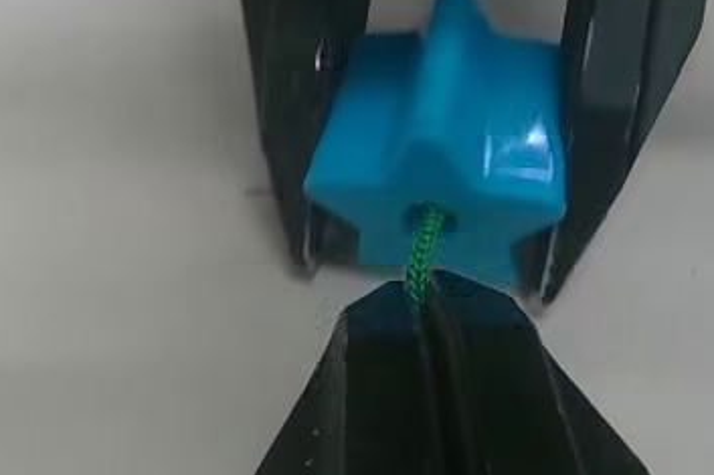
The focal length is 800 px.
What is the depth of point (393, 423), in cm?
6.5
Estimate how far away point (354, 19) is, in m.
0.118
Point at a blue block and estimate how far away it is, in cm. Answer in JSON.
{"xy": [439, 158], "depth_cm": 9.5}
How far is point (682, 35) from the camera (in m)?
0.102
